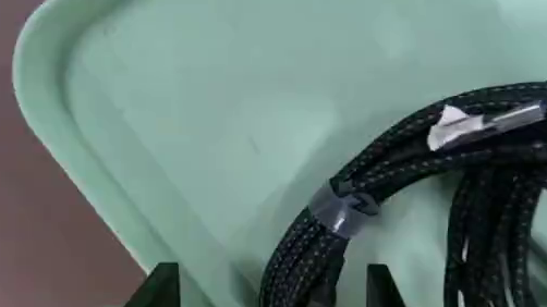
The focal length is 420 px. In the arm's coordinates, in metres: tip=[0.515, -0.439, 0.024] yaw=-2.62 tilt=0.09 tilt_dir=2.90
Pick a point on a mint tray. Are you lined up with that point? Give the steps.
Mint tray: pixel (219, 37)
Going straight down, the gripper lands at: (274, 275)
Error right in the image ≈ -0.020 m
Error up in the image ≈ 0.088 m
Image right, in the arm's axes = (cos(yaw), sin(yaw)) = (cos(-2.62), sin(-2.62)) = (-0.867, -0.498)
Image up, in the arm's axes = (-sin(yaw), cos(yaw)) = (0.498, -0.867)
Move = error right × image right + error up × image up = -0.020 × (-0.867, -0.498) + 0.088 × (0.498, -0.867) = (0.061, -0.066) m
Goal = tip + move = (0.515, -0.439) + (0.061, -0.066) = (0.576, -0.505) m
Length of the move = √(0.061² + (-0.066)²) = 0.090 m
Lined up (within 0.02 m)? 0.090 ≥ 0.02, so no
